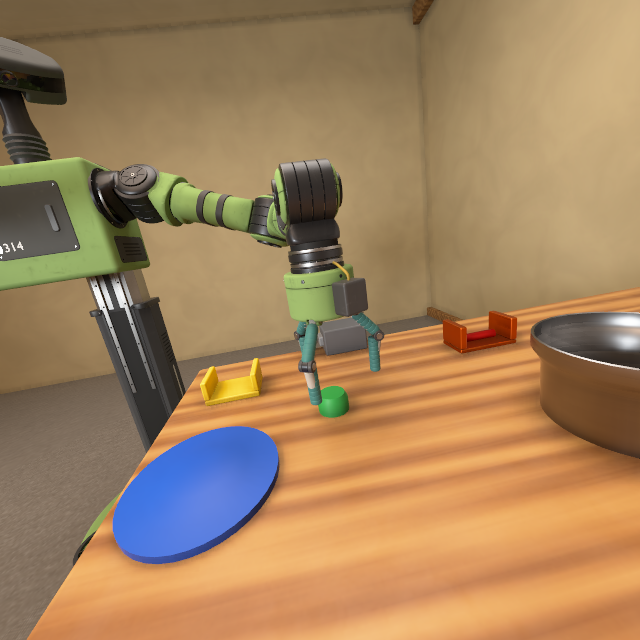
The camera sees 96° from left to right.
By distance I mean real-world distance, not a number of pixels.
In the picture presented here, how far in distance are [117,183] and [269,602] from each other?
2.338ft

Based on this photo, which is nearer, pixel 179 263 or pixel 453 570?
pixel 453 570

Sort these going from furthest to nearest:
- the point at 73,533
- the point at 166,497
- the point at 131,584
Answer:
the point at 73,533
the point at 166,497
the point at 131,584

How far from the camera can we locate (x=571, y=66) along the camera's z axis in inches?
53.67

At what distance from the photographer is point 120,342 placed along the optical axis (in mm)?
823

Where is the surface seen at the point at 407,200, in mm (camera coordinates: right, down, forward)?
(869, -1187, 2826)

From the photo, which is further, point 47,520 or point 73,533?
point 47,520

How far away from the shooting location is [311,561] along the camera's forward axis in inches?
8.58

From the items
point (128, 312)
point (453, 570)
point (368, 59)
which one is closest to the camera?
point (453, 570)

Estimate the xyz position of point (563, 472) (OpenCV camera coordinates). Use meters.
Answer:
(0.221, 0.138, 0.258)

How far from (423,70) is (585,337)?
3.16m

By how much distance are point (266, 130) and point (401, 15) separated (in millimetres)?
1496

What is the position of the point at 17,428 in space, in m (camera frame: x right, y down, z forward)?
(-2.179, 0.782, 2.050)

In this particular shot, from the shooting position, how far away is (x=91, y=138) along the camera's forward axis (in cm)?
235.9

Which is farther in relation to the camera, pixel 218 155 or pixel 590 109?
pixel 218 155

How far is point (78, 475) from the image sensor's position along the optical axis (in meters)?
1.47

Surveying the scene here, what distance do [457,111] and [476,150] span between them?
40.1cm

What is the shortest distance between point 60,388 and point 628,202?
13.822 ft

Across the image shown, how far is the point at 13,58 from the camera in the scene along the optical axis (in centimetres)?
51.3

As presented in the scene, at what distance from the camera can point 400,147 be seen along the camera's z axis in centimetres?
269.5

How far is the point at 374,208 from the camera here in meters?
2.80

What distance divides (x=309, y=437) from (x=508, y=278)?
2.15 metres

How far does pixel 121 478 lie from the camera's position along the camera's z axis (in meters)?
1.40
